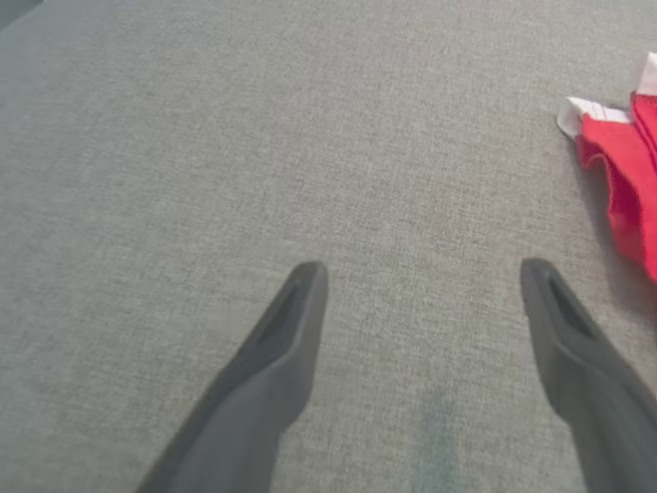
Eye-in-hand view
Prompt: Which has the lower depth value, the point at column 226, row 264 or the point at column 620, row 491?
Response: The point at column 620, row 491.

Prompt: Estimate depth: the point at column 208, row 250. No need to be exact. Say it as you would aloud.
Response: Seventeen centimetres.

Prompt: If I'm looking through this camera, how far away is the point at column 457, row 401? No need to be exact. Say it as you would aloud.
Response: Fourteen centimetres.

